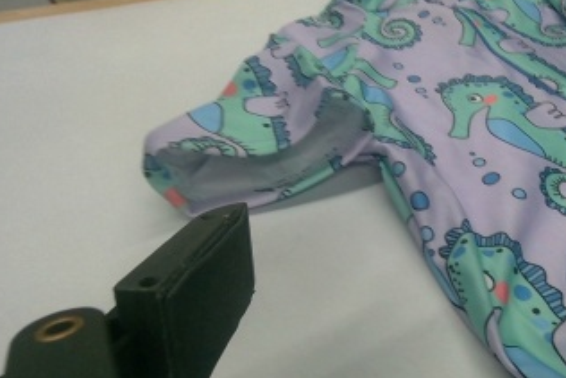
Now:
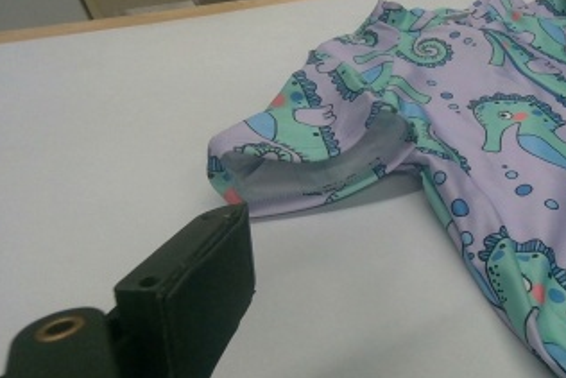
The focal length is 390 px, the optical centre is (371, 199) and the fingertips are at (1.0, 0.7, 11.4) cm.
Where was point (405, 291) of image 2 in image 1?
[361, 293]
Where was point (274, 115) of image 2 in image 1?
[223, 106]
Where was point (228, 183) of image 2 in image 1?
[170, 182]
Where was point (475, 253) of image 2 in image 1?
[435, 250]
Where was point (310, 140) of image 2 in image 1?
[259, 132]
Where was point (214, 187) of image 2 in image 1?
[152, 186]
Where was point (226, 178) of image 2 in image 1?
[167, 176]
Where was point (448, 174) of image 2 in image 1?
[407, 165]
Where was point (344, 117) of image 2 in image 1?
[297, 106]
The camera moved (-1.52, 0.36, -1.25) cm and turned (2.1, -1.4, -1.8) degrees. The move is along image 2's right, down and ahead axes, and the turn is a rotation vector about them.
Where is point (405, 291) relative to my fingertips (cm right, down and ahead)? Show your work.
Match in image 1: (361, 293)
Lens distortion: small
Without the rotation = (361, 293) rotated by (-2.1, 1.4, 1.8) degrees = (367, 308)
Shift in x = 367 − 405 = -38 px
Pixels from centre = 367 − 371 = -4 px
Depth = (focal length × move right − pixels from centre × move ahead) / shift = (390 × (-1.52) − (-4) × (-1.25)) / (-38) = (-592.8 − 5) / (-38) = -597.8 / (-38) = 15.7 cm
Right of the camera = (x − centre x) × depth / focal length = (405 − 371) × 15.7 / 390 = 1.4 cm
Down from the camera = (y − centre y) × depth / focal length = (291 − 199) × 15.7 / 390 = 3.7 cm
Offset = (right, down, depth) − fingertips = (1.4, 3.7, 15.7) − (1.0, 0.7, 11.4) = (0.4, 3.0, 4.3) cm
Between the fingers? no
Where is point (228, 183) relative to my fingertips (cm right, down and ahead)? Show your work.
Match in image 1: (170, 182)
Lens distortion: small
Without the rotation = (170, 182) rotated by (-2.1, 1.4, 1.8) degrees = (183, 190)
Shift in x = 183 − 228 = -45 px
Pixels from centre = 183 − 371 = -188 px
Depth = (focal length × move right − pixels from centre × move ahead) / shift = (390 × (-1.52) − (-188) × (-1.25)) / (-45) = (-592.8 − 235) / (-45) = -827.8 / (-45) = 18.4 cm
Right of the camera = (x − centre x) × depth / focal length = (228 − 371) × 18.4 / 390 = -6.7 cm
Down from the camera = (y − centre y) × depth / focal length = (183 − 199) × 18.4 / 390 = -0.8 cm
Offset = (right, down, depth) − fingertips = (-6.7, -0.8, 18.4) − (1.0, 0.7, 11.4) = (-7.7, -1.5, 7.0) cm
Between the fingers? no
